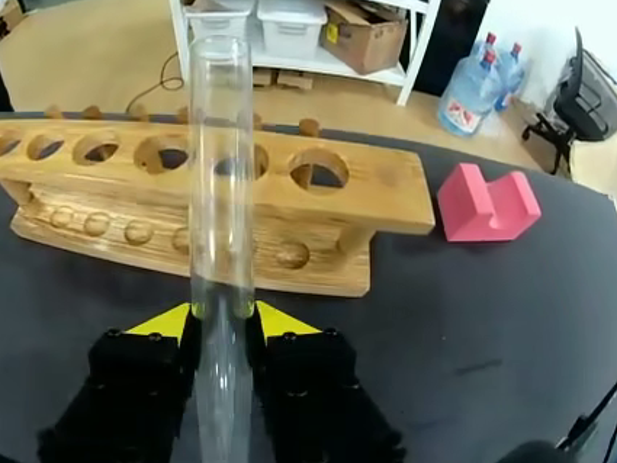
What's the range from the camera to the pink block at pixel (489, 202)? (in mm) Just the number.
=> 186
depth from camera for the wooden rack at pixel (160, 189)
(in mm) Just the number.
=> 93
Where along the depth axis is the surface at (217, 302), counting from the camera? (in mm) Just the number.
=> 92
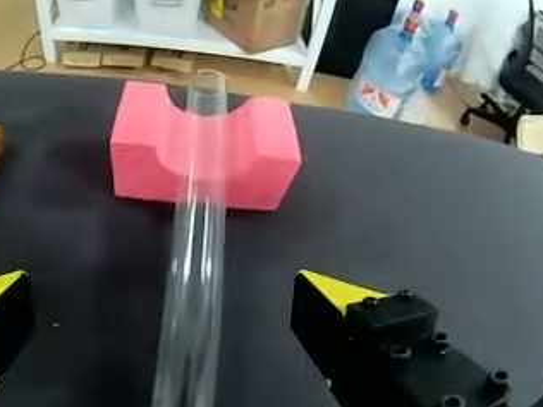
What's the range from the camera to the pink foam block at pixel (260, 158)? (in mm) Just the number.
=> 153
depth from camera for the surface at (18, 98)
(in mm) Just the number.
=> 178
Where along the depth axis is the surface at (342, 193), counting from the camera? (in mm) Just the number.
=> 205
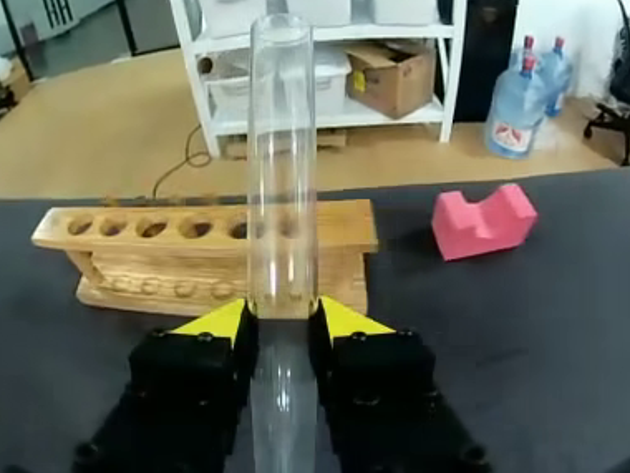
What's the range from the camera to the pink block at pixel (483, 223)? (in mm) Just the number.
=> 268
depth from camera for the surface at (395, 341)
(in mm) Just the number.
=> 86
Where along the depth axis is the surface at (221, 138), counting from the camera? (in mm) Just the number.
=> 1645
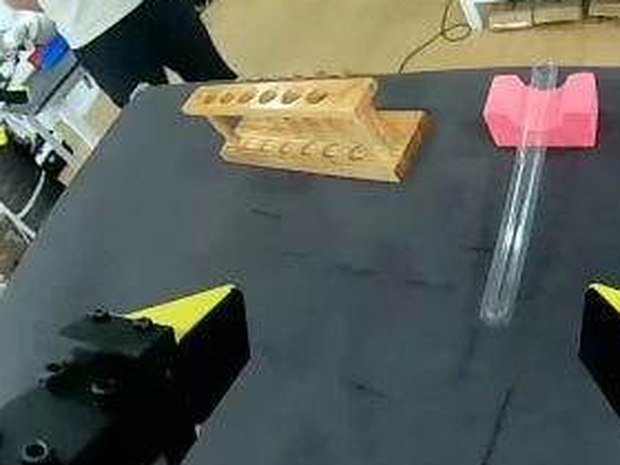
What's the range from the camera to the tube at pixel (514, 222)? (in mm) Just the number.
=> 293
depth from camera for the surface at (211, 218)
(in mm) Just the number.
=> 492
Where along the depth axis is the surface at (275, 167), counting from the camera? (in mm) Just the number.
=> 477
